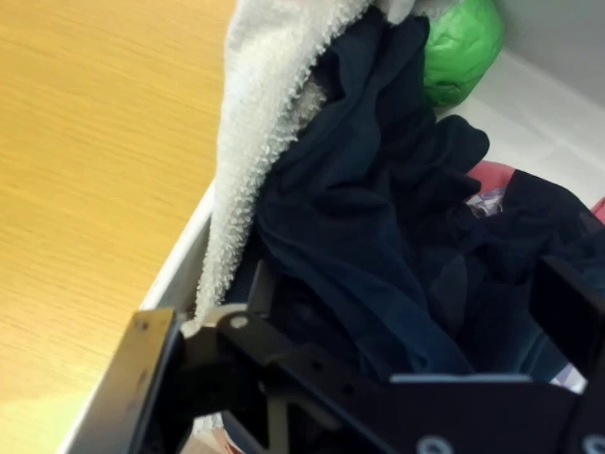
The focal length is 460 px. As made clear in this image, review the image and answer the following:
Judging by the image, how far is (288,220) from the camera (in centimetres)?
19.0

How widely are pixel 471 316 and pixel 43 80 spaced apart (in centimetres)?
34.7

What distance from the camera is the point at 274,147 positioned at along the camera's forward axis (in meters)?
0.17

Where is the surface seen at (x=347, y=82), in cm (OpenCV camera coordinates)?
(1.7, -5.3, 17.0)

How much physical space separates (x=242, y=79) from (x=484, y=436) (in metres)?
0.13

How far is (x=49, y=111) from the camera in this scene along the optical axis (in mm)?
362

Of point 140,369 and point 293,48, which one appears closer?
point 140,369

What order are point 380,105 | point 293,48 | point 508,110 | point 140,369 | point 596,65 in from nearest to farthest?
1. point 140,369
2. point 293,48
3. point 380,105
4. point 596,65
5. point 508,110

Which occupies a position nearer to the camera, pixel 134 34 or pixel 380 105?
pixel 380 105

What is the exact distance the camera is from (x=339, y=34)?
165 mm

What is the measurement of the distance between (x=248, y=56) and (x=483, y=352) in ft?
0.54

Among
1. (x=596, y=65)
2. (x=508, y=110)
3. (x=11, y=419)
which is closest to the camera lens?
(x=596, y=65)

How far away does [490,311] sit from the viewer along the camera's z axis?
220 mm

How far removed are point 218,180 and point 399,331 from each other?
90mm

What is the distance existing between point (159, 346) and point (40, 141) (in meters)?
0.32

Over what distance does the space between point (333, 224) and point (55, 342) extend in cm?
28.7

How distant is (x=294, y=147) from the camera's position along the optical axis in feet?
0.59

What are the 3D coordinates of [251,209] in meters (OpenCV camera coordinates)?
(-0.020, -0.007, 0.186)

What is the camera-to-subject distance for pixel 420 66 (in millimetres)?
220

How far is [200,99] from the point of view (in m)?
0.35

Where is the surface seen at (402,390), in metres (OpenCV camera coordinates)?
(0.018, 0.030, 0.083)

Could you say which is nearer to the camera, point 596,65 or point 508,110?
point 596,65

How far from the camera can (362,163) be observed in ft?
0.62
